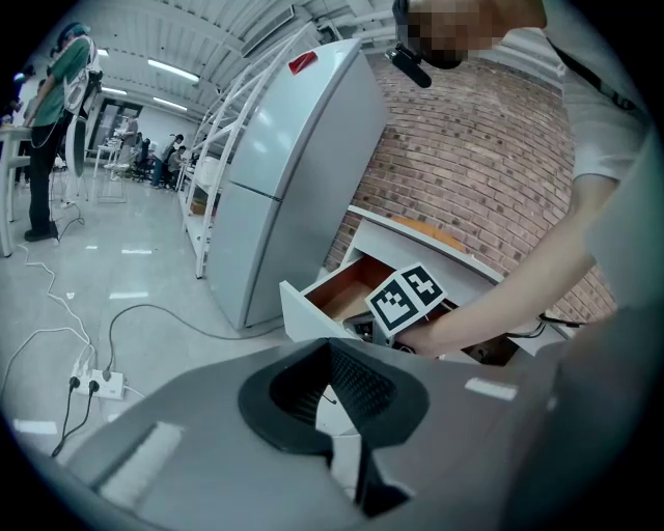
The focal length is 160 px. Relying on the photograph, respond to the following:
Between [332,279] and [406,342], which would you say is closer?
[406,342]

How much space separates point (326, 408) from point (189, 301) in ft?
2.982

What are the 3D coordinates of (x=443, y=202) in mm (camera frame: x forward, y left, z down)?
(715, -612, -332)

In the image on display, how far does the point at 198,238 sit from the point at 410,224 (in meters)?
1.392

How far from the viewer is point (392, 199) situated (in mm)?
865

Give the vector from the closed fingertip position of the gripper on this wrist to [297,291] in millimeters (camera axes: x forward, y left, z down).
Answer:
(139, 63, -7)

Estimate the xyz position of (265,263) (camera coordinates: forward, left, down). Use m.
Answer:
(0.634, 0.280, 0.001)

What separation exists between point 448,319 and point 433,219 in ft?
2.525

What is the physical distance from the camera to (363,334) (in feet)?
0.855

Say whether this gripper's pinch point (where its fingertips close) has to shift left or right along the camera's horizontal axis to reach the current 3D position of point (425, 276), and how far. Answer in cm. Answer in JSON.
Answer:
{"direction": "right", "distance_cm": 12.5}

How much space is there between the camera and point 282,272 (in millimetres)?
754

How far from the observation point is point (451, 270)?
28.3 cm

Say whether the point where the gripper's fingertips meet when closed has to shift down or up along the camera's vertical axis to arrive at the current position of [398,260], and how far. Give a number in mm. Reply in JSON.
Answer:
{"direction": "up", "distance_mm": 60}

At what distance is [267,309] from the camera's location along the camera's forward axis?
79.0 cm

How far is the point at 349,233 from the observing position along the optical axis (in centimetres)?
102.4

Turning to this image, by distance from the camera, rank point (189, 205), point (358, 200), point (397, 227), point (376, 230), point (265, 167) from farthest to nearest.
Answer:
point (189, 205)
point (358, 200)
point (265, 167)
point (376, 230)
point (397, 227)

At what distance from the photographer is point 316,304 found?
1.242ft

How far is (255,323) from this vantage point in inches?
30.14

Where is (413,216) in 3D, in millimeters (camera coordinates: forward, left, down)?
(808, -466, -269)

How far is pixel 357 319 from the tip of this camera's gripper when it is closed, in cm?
17.9

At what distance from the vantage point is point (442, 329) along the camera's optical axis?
0.175 meters

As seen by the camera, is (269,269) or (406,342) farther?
(269,269)

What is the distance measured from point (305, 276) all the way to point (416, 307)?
2.708 feet

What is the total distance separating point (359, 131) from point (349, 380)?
94.6 cm

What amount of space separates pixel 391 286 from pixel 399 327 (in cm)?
5.3

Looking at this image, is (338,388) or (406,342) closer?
(338,388)

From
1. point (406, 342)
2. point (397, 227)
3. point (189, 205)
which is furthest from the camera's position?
point (189, 205)
